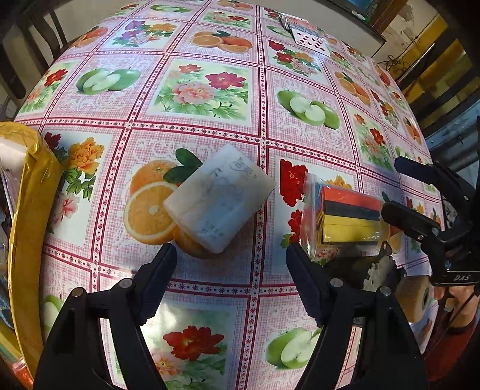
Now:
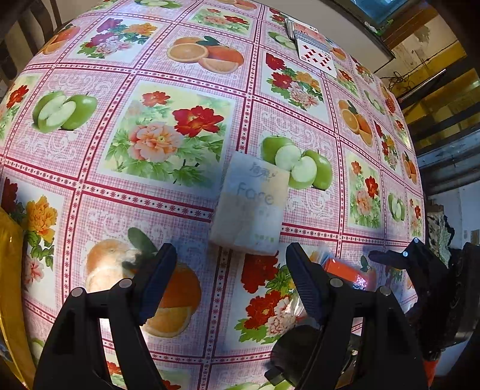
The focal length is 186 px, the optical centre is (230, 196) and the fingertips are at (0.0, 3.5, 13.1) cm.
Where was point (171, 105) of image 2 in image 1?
[203, 72]
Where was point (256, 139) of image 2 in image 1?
[272, 91]
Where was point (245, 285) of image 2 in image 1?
[284, 198]
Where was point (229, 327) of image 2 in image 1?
[274, 244]
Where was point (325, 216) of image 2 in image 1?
[341, 148]
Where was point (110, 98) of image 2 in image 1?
[151, 69]
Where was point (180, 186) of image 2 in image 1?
[219, 118]
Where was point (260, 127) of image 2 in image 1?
[274, 84]
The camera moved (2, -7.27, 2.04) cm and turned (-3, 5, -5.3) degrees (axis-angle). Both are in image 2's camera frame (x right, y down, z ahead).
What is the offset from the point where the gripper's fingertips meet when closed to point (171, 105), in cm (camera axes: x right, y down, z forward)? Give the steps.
Same point in image 1: (203, 72)
Lens distortion: too large to triangulate
Depth by eye: about 14.2 cm
Right of the camera: about -5.2 cm
Down from the camera: about -8.0 cm
From the fingertips = (right, down, depth) - fingertips = (-5.2, -8.0, 14.2) - (0.0, 3.5, 13.1) = (-5.2, -11.5, 1.1) cm
Would closing now pinch that exact spot? no
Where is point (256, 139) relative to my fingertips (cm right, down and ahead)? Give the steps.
Same point in image 1: (272, 91)
Lens distortion: too large to triangulate
Depth by eye: about 15.8 cm
Right of the camera: about 2.2 cm
Down from the camera: about -5.0 cm
From the fingertips = (right, down, depth) - fingertips = (2.2, -5.0, 15.8) - (0.0, 3.5, 13.1) = (2.2, -8.5, 2.7) cm
Would closing now pinch that exact spot? no
